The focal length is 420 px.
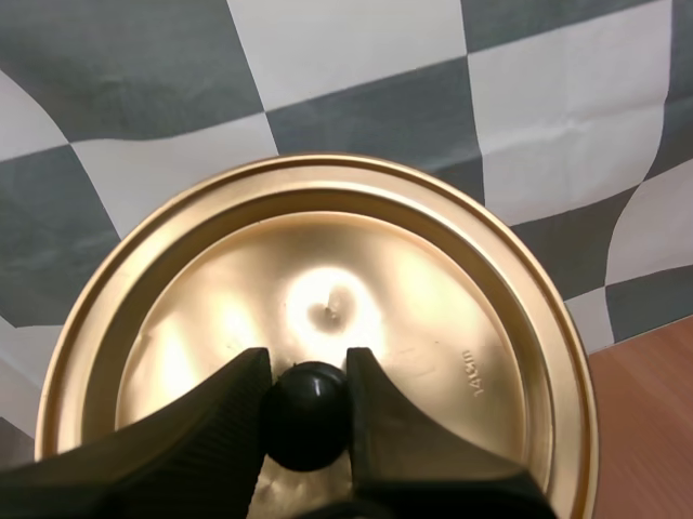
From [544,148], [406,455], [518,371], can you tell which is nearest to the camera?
[406,455]

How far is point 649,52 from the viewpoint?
324mm

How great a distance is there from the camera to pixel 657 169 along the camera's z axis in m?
0.389

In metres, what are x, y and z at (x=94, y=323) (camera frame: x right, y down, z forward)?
(-0.083, 0.021, 0.134)

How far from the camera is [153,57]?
0.924 feet

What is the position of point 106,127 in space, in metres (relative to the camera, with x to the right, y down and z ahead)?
(-0.180, -0.096, 0.303)

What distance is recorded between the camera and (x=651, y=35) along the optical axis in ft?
1.045

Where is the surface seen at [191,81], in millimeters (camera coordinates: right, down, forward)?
(-114, -124, 292)

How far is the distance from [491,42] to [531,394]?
27.6 centimetres

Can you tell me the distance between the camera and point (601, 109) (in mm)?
343

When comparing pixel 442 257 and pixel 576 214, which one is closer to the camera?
pixel 442 257

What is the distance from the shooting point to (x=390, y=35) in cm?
30.1

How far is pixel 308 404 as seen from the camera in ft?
0.371

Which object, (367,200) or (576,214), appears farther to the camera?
(576,214)

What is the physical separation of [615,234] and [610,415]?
7.91 inches

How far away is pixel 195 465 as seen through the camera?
2.95 inches

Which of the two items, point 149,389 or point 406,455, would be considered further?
point 149,389

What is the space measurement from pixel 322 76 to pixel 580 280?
14.77 inches

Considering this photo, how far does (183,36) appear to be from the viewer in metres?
0.279

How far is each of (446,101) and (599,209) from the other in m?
0.198

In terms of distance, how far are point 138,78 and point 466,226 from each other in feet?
0.863

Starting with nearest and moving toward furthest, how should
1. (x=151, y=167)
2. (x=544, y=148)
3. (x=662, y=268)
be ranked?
1. (x=151, y=167)
2. (x=544, y=148)
3. (x=662, y=268)

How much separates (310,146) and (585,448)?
26.9 cm
